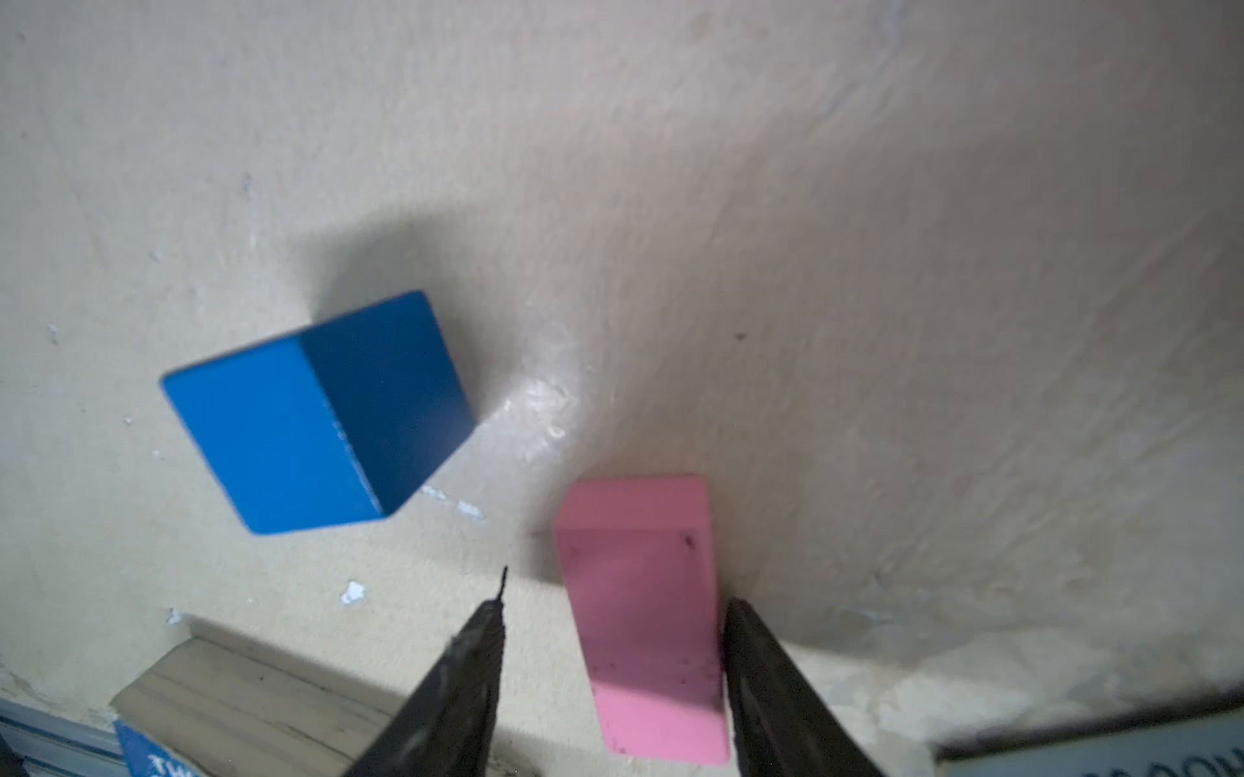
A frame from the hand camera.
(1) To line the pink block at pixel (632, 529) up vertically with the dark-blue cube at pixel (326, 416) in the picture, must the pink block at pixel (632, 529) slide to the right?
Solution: No.
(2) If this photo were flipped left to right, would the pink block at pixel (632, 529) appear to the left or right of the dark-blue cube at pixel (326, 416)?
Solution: Left.
